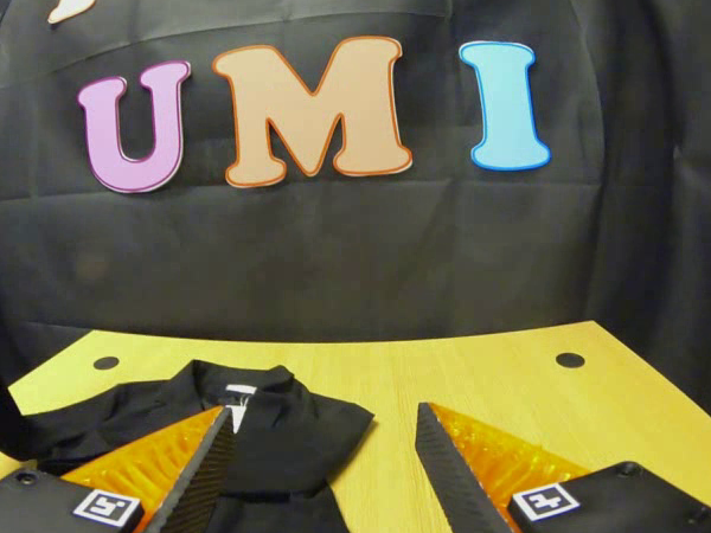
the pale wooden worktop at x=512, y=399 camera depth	48.2 centimetres
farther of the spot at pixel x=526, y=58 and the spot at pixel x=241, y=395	the spot at pixel x=526, y=58
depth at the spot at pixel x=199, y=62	63.3 centimetres
